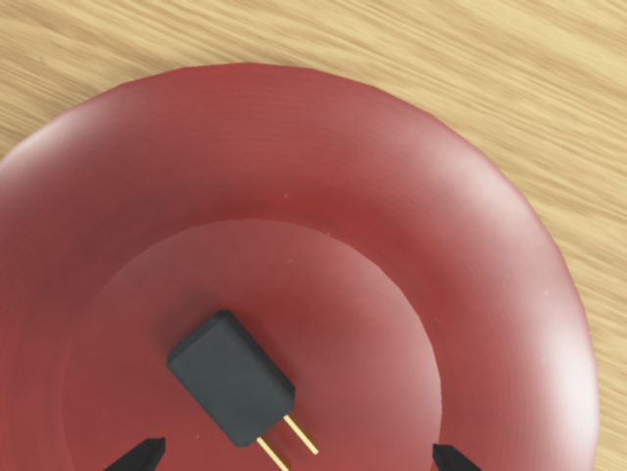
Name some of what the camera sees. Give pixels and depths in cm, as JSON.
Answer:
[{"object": "charger", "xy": [237, 384], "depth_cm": 14.3}, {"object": "plate", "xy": [305, 258], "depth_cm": 15.6}]

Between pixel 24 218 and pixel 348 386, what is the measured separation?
0.437ft

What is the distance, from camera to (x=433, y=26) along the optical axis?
0.15m

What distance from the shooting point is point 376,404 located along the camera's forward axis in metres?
0.16

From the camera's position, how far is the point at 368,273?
0.512 feet

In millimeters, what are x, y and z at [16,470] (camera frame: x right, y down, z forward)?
(-111, 88, 155)

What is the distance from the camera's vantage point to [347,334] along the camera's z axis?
0.16 metres

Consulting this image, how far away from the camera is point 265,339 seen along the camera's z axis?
6.21 inches

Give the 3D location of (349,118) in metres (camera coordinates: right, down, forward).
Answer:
(0.012, -0.041, 0.144)

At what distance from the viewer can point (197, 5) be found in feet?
0.51

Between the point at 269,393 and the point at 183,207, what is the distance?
7.3cm

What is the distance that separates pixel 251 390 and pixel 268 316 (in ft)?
0.09

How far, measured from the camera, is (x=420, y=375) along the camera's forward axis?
0.520 ft

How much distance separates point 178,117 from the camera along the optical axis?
0.475ft

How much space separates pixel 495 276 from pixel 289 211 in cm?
7.8
